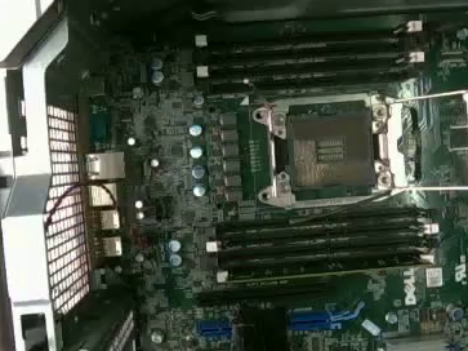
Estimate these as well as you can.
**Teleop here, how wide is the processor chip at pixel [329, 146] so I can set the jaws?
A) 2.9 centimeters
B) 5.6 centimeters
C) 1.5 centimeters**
B

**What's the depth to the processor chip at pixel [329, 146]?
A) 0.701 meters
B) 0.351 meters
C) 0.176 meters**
B

